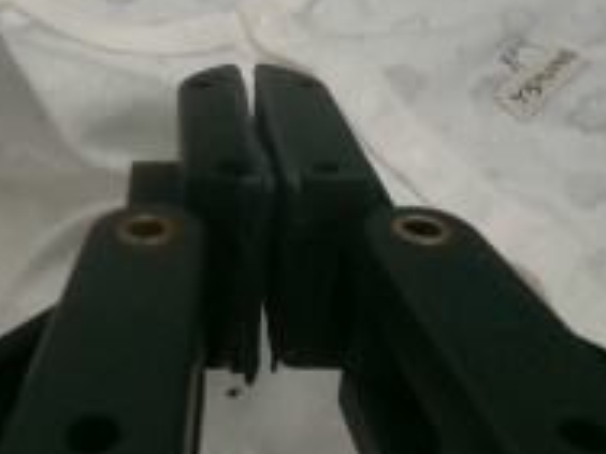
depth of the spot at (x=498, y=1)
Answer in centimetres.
25.7 cm
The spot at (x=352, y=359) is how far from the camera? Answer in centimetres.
8.9 cm
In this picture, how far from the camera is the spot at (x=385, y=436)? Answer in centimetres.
8.0 cm
